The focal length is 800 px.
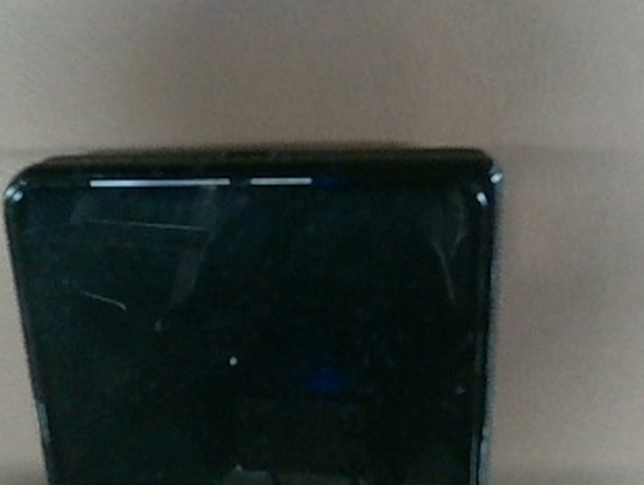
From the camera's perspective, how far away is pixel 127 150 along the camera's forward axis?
0.13 metres

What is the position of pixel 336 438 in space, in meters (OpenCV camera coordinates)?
(0.002, 0.031, 0.125)

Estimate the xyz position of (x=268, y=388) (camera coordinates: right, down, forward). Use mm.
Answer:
(-8, 23, 123)

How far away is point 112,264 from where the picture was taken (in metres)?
0.12

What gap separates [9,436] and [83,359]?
3.6cm

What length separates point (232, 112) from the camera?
0.13 m

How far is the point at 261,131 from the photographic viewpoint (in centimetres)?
12.8

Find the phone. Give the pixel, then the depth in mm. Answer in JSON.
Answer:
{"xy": [266, 479], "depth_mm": 127}

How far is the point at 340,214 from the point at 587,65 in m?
0.04

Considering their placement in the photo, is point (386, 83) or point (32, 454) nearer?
point (386, 83)

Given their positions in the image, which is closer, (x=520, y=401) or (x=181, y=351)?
(x=181, y=351)

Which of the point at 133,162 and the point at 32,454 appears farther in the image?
the point at 32,454

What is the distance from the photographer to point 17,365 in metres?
0.14

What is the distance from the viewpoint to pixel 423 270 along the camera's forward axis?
11.6cm

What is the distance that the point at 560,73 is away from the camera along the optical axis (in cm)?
12.4

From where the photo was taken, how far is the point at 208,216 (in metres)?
0.12

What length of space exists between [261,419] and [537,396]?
5.1 cm

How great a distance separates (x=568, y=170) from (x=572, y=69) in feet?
0.05
